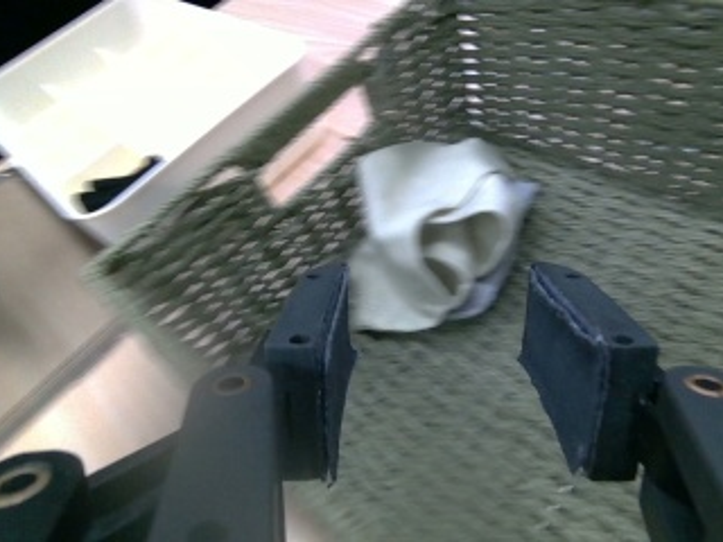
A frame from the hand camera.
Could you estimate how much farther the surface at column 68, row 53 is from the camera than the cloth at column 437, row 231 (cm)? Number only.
25.1
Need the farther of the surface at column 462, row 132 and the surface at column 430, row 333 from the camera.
surface at column 462, row 132
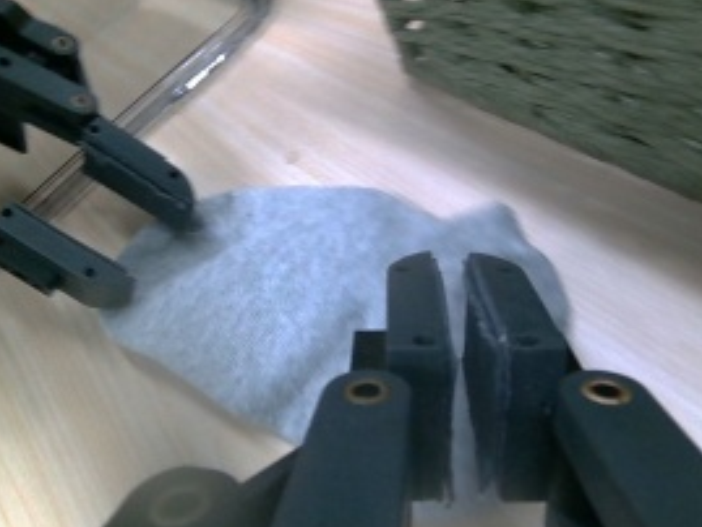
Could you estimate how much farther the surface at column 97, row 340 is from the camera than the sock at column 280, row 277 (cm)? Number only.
3.1
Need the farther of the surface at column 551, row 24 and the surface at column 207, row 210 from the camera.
surface at column 207, row 210
